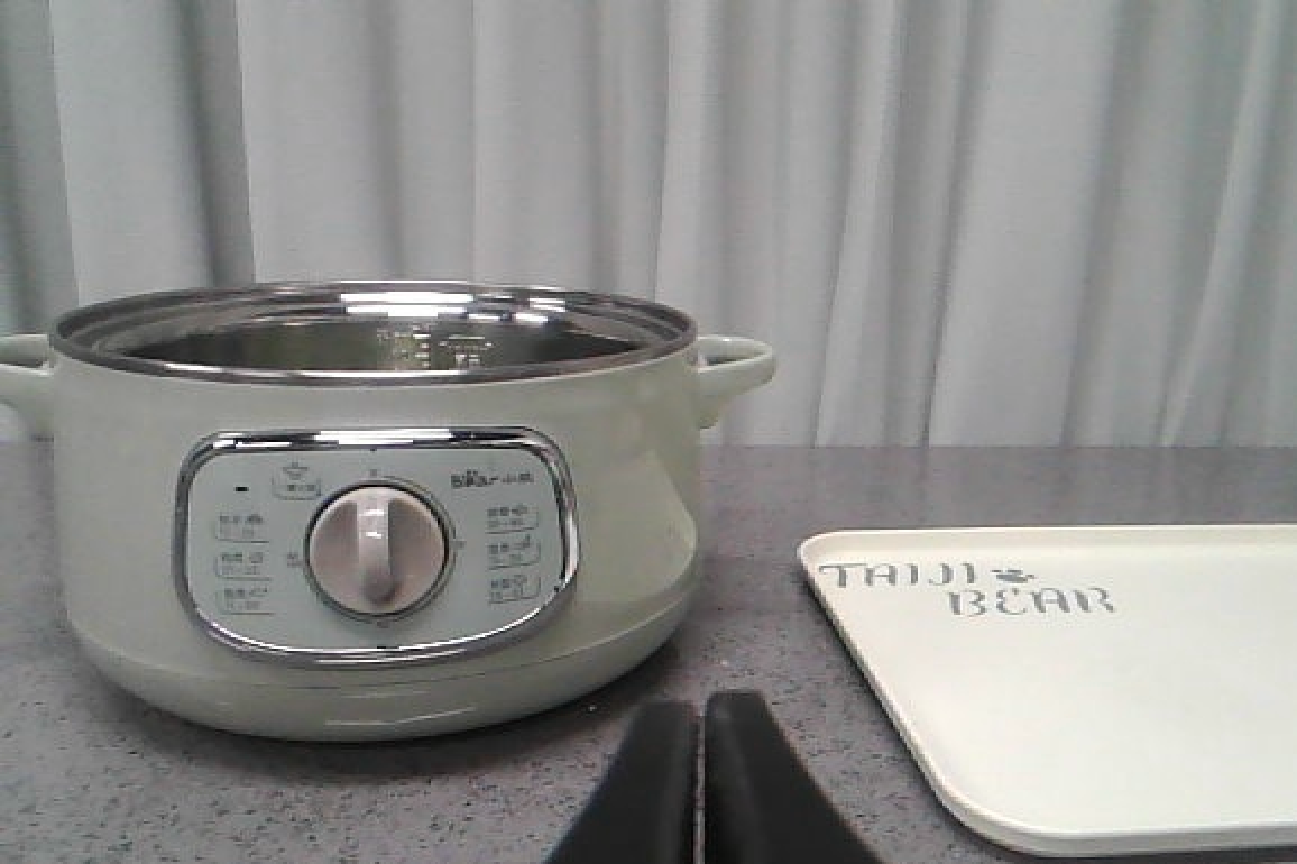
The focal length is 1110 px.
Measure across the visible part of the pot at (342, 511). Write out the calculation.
Real size ≈ 22.5 cm
Endpoints: (57, 511), (698, 511)
Size in the image = 698 − 57 = 641 px
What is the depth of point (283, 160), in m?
0.725
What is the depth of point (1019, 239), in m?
0.782
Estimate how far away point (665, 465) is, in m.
0.402
